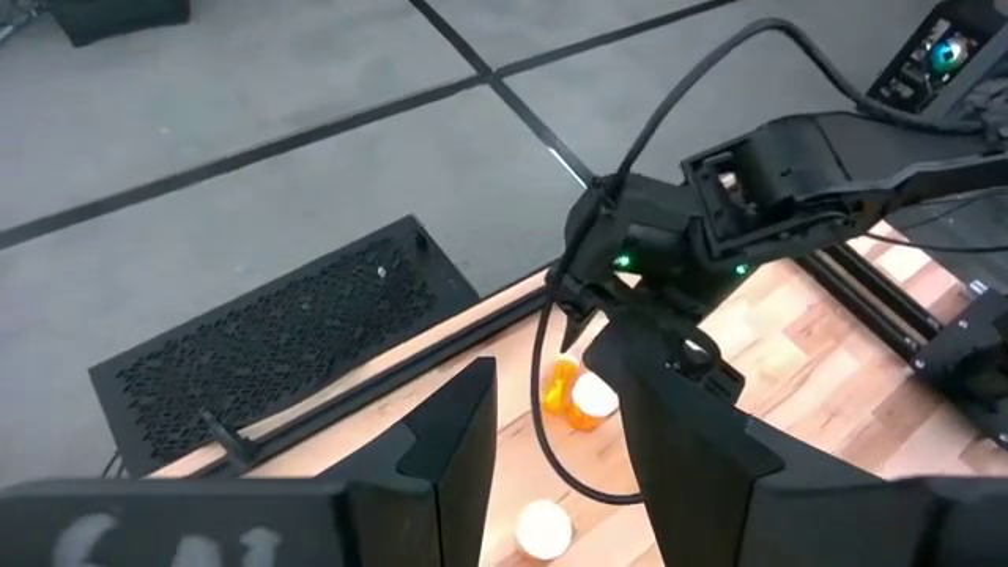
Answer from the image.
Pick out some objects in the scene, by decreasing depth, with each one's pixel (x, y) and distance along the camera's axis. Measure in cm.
black electronic device: [956, 62]; 199.0 cm
black perforated metal panel: [276, 345]; 84.1 cm
white round cap: [544, 531]; 42.6 cm

